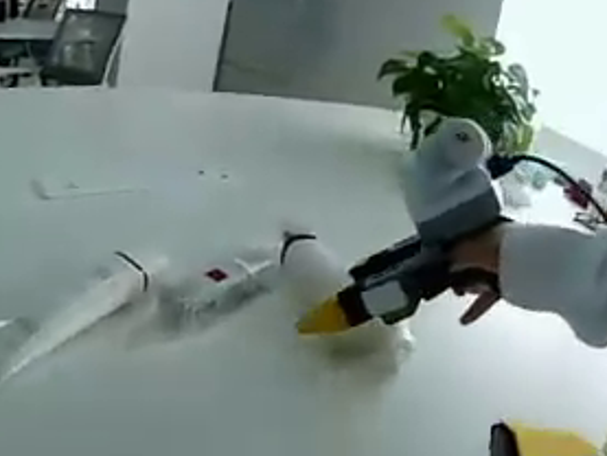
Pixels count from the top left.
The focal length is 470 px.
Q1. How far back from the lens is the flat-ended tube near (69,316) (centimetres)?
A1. 30.1 centimetres.

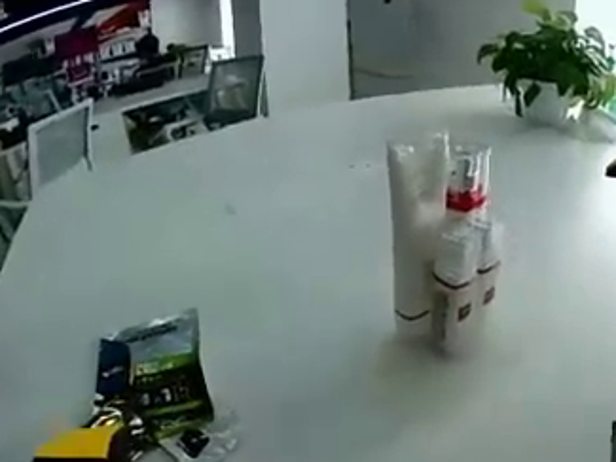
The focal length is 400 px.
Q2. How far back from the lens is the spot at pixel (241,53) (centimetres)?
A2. 306.1 centimetres.

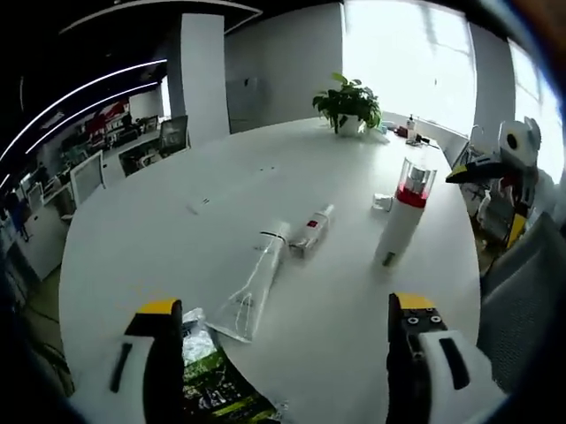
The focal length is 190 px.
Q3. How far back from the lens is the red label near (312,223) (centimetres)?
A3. 29.4 centimetres.

